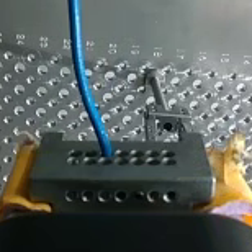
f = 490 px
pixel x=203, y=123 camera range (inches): 18
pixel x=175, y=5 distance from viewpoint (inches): 17
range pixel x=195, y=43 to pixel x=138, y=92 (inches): 3
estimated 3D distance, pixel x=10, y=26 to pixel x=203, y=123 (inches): 8
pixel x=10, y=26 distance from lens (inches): 17
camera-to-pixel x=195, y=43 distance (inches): 17
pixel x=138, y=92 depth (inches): 18
